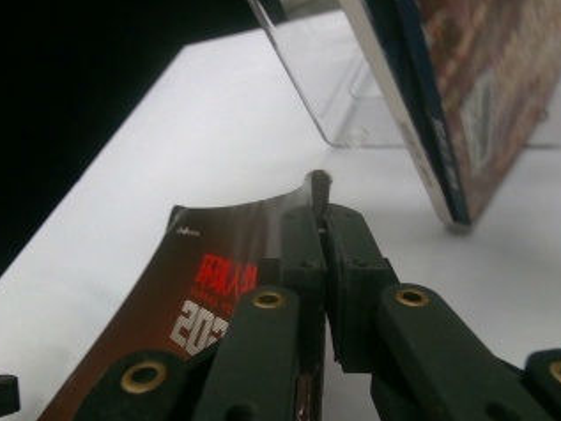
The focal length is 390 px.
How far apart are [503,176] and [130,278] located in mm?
245

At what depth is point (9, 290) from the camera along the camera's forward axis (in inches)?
13.65

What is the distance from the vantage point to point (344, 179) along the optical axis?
0.239 metres

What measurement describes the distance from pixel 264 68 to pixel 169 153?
0.409ft

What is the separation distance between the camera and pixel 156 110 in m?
0.436

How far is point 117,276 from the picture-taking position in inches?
11.28

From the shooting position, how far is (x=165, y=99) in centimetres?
44.3

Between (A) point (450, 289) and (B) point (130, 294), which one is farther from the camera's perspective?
(B) point (130, 294)

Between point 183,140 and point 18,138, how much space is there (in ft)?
3.040

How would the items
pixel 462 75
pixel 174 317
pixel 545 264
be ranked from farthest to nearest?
pixel 174 317
pixel 545 264
pixel 462 75

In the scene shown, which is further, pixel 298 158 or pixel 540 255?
pixel 298 158

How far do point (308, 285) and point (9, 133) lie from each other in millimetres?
1218

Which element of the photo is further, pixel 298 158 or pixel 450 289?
pixel 298 158

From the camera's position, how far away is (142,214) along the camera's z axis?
1.056 feet

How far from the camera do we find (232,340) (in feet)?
0.194

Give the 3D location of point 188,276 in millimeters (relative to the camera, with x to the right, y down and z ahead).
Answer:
(-59, 42, 246)

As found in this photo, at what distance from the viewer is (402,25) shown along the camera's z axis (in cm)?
11.6

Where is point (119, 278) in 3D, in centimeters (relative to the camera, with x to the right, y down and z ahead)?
(-11.9, 5.0, 28.4)

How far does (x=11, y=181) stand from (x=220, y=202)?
1032 millimetres

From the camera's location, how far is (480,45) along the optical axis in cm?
14.0

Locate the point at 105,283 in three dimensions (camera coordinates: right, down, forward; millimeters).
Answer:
(-131, 55, 288)

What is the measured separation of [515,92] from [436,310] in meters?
0.153

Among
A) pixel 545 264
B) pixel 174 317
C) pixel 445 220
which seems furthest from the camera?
pixel 174 317
